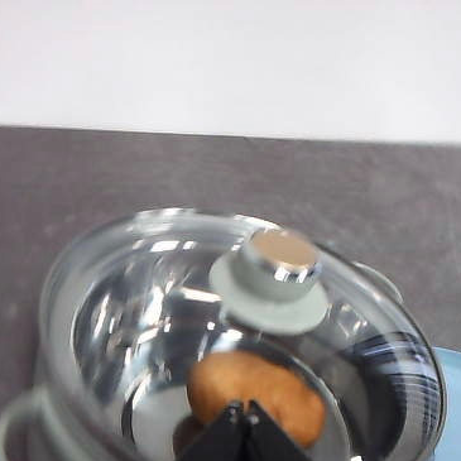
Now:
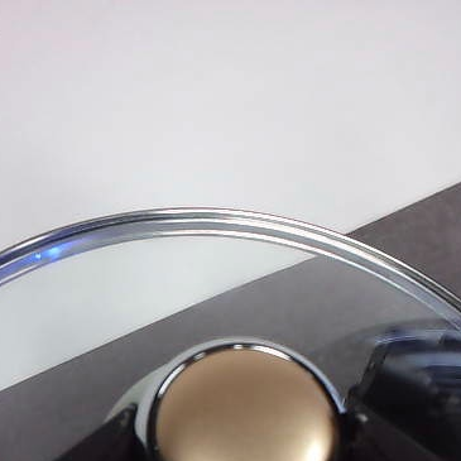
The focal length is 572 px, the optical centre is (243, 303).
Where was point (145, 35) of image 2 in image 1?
out of view
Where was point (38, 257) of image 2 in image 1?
moved
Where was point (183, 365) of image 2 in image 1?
moved
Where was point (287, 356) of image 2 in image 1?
moved
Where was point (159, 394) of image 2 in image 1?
moved
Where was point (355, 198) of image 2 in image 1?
[291, 98]
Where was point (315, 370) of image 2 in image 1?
moved
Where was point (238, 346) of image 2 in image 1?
moved
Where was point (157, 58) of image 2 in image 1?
out of view
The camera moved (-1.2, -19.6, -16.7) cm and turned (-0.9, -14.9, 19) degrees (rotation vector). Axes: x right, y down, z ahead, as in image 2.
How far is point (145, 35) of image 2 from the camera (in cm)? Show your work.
Match in image 1: out of view, so can't triangulate
Depth by eye ≈ 72.8 cm
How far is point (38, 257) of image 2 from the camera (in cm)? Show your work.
Match in image 1: it moved, so can't triangulate
Depth by eye ≈ 18.1 cm
